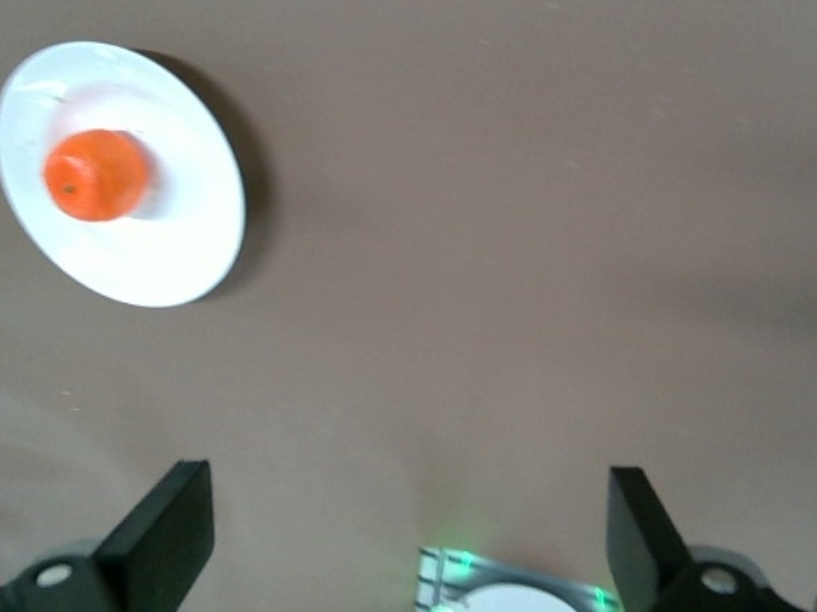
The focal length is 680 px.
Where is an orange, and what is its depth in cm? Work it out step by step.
Position in the image: (98, 171)
Opposite edges: (96, 131), (96, 219)
Size in the image = 219 - 131 = 88 px
True size ≈ 7.0 cm
Depth = focal length · true size / size in the image = 680 · 7.0 / 88 = 54.1 cm
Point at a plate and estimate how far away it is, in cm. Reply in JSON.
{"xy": [160, 258], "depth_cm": 59.1}
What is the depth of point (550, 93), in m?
0.48
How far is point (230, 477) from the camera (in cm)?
69.8
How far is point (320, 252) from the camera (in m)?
0.57
